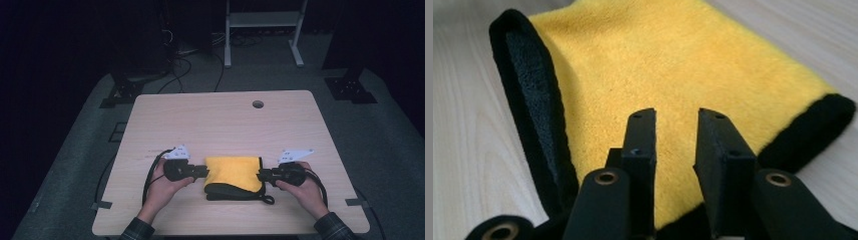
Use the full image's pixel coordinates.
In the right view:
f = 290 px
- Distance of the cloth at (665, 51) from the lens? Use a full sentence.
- The distance from the camera to the cloth at (665, 51) is 20.0cm.
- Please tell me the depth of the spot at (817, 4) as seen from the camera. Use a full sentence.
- The distance from the camera to the spot at (817, 4) is 20.5cm.
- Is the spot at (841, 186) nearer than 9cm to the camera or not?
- No.
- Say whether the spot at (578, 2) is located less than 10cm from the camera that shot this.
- No.
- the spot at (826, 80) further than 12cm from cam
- Yes.
